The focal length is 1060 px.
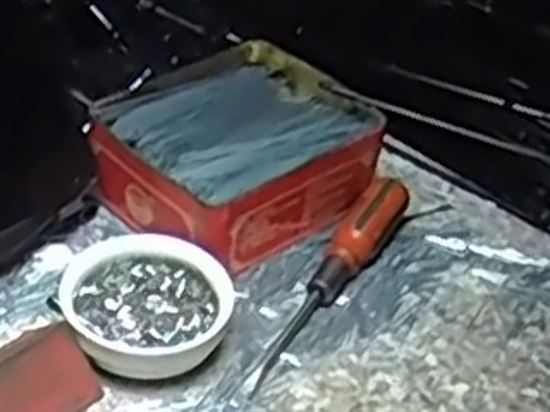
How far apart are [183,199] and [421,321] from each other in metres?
0.124

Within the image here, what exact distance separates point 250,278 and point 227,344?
4.5cm

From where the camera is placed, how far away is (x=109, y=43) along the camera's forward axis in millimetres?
631

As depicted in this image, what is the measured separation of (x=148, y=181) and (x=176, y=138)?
0.040 meters

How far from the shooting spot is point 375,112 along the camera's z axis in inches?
21.51

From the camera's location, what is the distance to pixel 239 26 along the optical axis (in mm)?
671

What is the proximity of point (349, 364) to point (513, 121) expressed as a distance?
0.583ft

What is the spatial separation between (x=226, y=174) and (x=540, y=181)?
16.5 cm

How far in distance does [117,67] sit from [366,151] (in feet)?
0.527

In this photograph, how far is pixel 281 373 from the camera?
461 millimetres

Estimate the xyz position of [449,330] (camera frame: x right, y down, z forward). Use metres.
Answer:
(0.079, 0.057, 0.495)

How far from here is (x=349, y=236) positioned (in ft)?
1.662

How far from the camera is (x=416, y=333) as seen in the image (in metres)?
0.491

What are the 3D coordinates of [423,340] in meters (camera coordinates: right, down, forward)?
(0.067, 0.061, 0.488)

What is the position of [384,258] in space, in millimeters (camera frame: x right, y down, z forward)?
(52, 26, 523)

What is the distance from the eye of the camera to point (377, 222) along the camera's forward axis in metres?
0.519

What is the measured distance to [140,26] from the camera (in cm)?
64.1

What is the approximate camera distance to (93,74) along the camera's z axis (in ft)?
1.927
